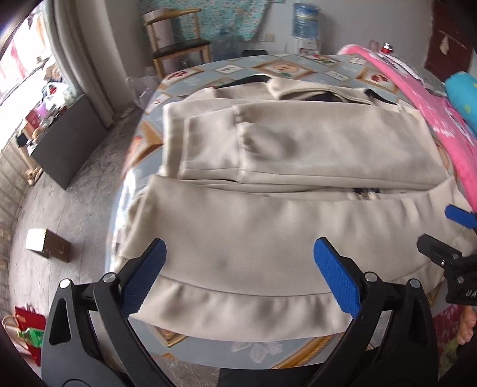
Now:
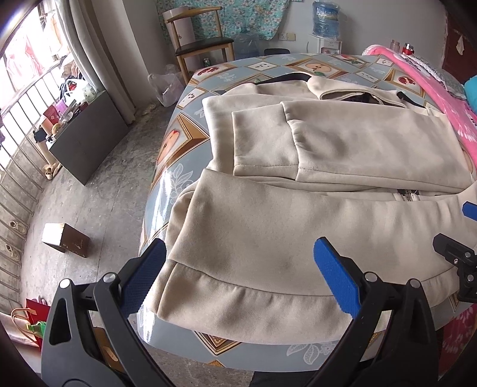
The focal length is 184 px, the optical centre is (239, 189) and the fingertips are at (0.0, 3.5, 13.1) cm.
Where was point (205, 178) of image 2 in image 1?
[153, 182]
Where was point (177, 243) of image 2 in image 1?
[127, 241]
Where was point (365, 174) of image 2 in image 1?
[314, 174]
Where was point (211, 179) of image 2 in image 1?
[158, 183]
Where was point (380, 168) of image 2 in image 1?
[332, 167]
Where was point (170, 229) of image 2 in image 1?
[126, 230]
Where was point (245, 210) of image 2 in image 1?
[187, 212]
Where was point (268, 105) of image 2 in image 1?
[222, 109]
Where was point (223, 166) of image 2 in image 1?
[171, 171]
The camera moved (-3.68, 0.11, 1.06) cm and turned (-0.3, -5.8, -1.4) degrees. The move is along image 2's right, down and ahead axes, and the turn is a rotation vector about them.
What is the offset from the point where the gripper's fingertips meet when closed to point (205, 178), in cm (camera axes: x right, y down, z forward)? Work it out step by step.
Same point in image 1: (153, 182)
Lens distortion: too large to triangulate
Estimated depth ≈ 16.6 cm
Right of the camera = (x - centre x) * depth / focal length = (205 - 239) * 16.6 / 184 = -3.1 cm
Down from the camera = (y - centre y) * depth / focal length = (178 - 189) * 16.6 / 184 = -1.0 cm
Offset = (right, down, depth) - fingertips = (-3.1, -1.0, 16.6) - (0.0, 3.5, 13.1) = (-3.1, -4.5, 3.5) cm
Would the fingertips close on that exact spot? no
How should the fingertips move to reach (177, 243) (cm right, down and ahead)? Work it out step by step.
Same point in image 1: (127, 241)
Lens distortion: too large to triangulate
Estimated depth ≈ 13.7 cm
Right of the camera ≈ -5.0 cm
Down from the camera ≈ 4.4 cm
Offset = (right, down, depth) - fingertips = (-5.0, 4.4, 13.7) - (0.0, 3.5, 13.1) = (-5.0, 0.9, 0.6) cm
Would the fingertips close on that exact spot? maybe
